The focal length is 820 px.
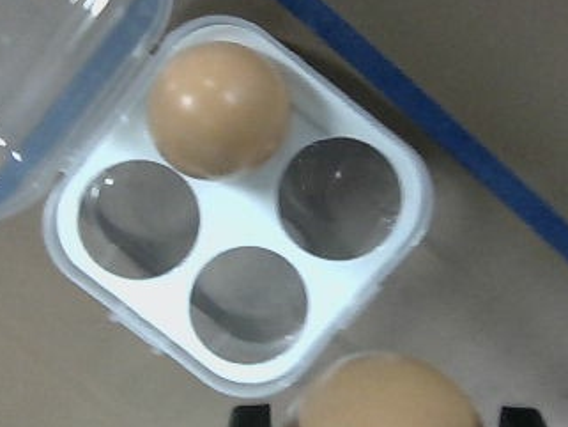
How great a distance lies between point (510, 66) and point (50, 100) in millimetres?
160

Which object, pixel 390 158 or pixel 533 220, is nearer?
pixel 390 158

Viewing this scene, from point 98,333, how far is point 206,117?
118mm

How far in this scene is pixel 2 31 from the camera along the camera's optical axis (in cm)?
28.6

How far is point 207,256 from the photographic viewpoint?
26.9cm

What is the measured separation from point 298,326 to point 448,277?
0.057m

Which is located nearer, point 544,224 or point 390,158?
point 390,158

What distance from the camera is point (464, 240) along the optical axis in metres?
0.289

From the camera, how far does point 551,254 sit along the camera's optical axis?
0.287m

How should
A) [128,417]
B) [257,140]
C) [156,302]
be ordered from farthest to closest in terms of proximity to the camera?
[128,417] → [156,302] → [257,140]

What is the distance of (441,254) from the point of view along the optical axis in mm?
291

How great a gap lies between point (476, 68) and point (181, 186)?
0.108 metres

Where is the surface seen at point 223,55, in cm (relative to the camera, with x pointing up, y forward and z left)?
(4.5, 23.3, 1.7)

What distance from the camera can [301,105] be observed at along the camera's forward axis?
0.253 metres

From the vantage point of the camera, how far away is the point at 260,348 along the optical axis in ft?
0.964

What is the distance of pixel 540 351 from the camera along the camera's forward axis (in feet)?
0.970

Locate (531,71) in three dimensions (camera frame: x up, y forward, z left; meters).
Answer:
(0.048, 0.274, -0.084)
